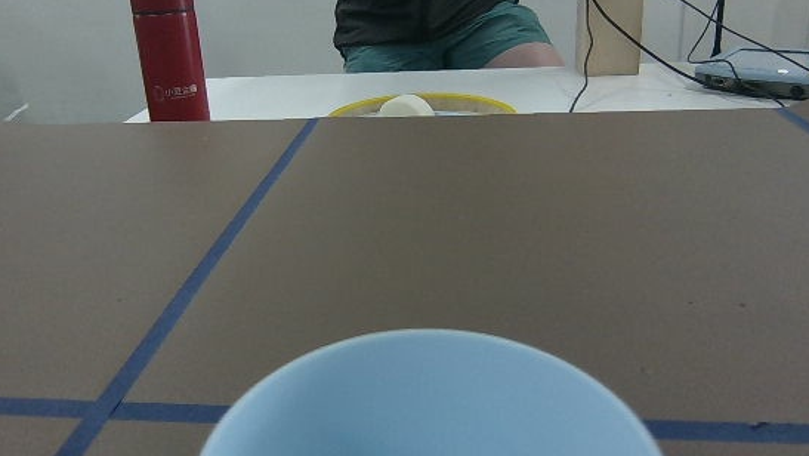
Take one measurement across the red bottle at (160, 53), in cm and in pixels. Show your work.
Real size ≈ 6.2 cm
Edges: (139, 57), (199, 48)
Apparent size = √((199 − 139)² + (57 − 48)²) = 61 px
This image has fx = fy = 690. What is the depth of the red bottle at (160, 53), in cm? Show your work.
Distance = focal length × real size ÷ apparent size = 690 × 6.2 ÷ 61 = 70.1 cm
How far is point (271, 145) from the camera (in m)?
0.562
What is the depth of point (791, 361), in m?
0.266
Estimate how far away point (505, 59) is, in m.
1.410
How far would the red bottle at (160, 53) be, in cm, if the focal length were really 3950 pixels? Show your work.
Distance = focal length × real size ÷ apparent size = 3950 × 6.2 ÷ 61 = 401.5 cm
